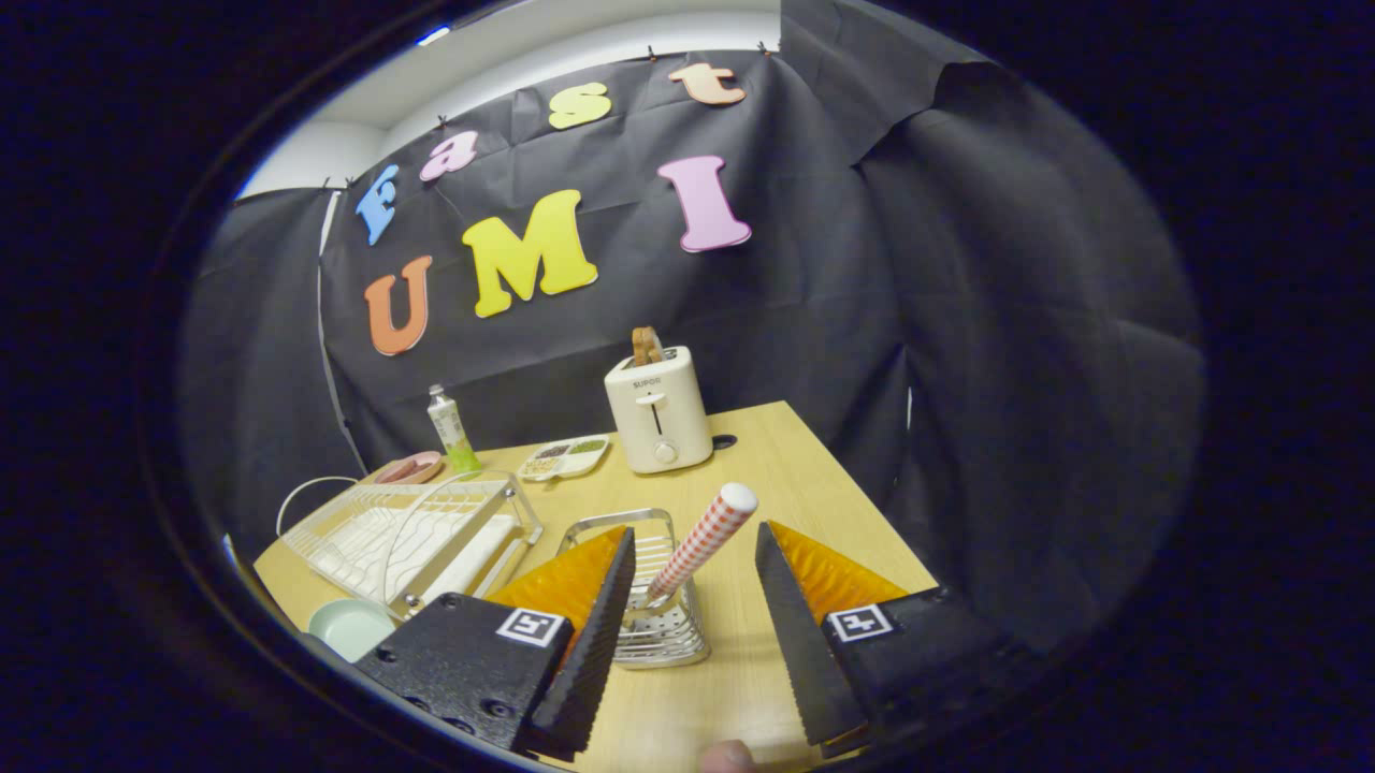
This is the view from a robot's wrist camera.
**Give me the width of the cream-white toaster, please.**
11.7 cm

